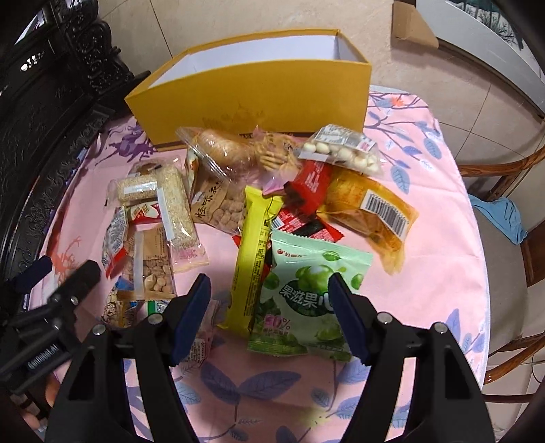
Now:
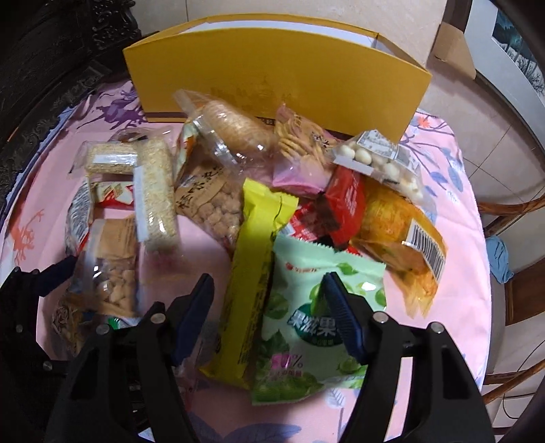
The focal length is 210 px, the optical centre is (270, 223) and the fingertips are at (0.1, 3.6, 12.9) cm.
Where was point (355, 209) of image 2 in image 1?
[316, 188]
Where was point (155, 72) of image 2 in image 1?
[155, 113]
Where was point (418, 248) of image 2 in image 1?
[372, 211]
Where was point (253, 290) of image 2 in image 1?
[253, 260]
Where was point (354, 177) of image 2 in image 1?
[316, 165]
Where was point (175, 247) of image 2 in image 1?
[194, 241]
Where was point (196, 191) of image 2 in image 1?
[207, 203]
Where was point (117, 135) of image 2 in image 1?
[135, 167]
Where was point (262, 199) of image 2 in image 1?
[257, 197]
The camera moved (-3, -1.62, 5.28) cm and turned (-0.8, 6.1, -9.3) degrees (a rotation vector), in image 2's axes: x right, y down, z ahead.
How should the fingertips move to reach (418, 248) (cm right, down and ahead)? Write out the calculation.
In image 1: (372, 211)
Lens distortion: too large to triangulate
Estimated depth ≈ 11.2 cm
Right of the camera ≈ 9.7 cm
Down from the camera ≈ 1.6 cm
Offset = (right, down, depth) - fingertips = (9.7, 1.6, 11.2) - (0.1, 3.6, 12.9) = (9.6, -2.0, -1.7) cm
Would the fingertips close on that exact spot? no
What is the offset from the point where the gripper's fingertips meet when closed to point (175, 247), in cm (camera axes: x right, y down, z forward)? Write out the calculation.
In image 1: (194, 241)
Lens distortion: small
Corrected for the turn = (194, 241) rotated by (0.8, -6.1, 9.3) degrees = (166, 224)
Disparity in y = 224 - 247 = -23 px
Pixels from centre = 224 - 223 = 1 px
Depth = (focal length * move down - pixels from centre * move ahead) / disparity = (210 * (-1.62) - 1 * 5.28) / (-23) = (-340.2 - 5.28) / (-23) = -345.48 / (-23) = 15.0 cm
Right of the camera ≈ -7.4 cm
Down from the camera ≈ 1.9 cm
Offset = (right, down, depth) - fingertips = (-7.4, 1.9, 15.0) - (0.1, 3.6, 12.9) = (-7.5, -1.7, 2.1) cm
Would the fingertips close on that exact spot? no
